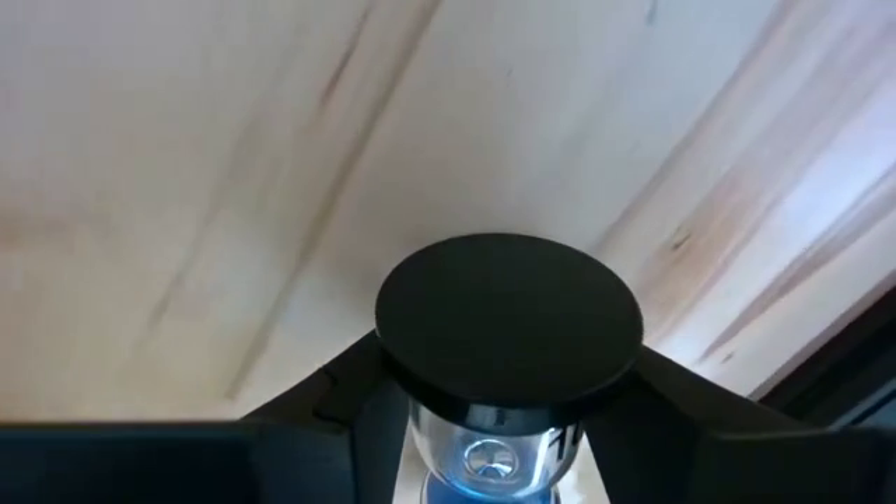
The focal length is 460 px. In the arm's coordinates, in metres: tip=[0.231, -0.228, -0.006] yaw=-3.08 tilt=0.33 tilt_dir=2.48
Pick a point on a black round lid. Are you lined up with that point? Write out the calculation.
Black round lid: pixel (511, 328)
Where the gripper would land: (492, 332)
Error right in the image: about -0.004 m
Error up in the image: about 0.019 m
Image right, in the arm's axes = (cos(yaw), sin(yaw)) = (cos(-3.08), sin(-3.08)) = (-0.998, -0.062)
Image up, in the arm's axes = (-sin(yaw), cos(yaw)) = (0.062, -0.998)
Move = error right * image right + error up * image up = -0.004 * (-0.998, -0.062) + 0.019 * (0.062, -0.998) = (0.005, -0.019) m
Target = tip + move = (0.231, -0.228) + (0.005, -0.019) = (0.236, -0.247) m
Length of the move = sqrt(0.005^2 + (-0.019)^2) = 0.01965 m
Lined up (within 0.02 m)? 0.01965 < 0.02, so yes
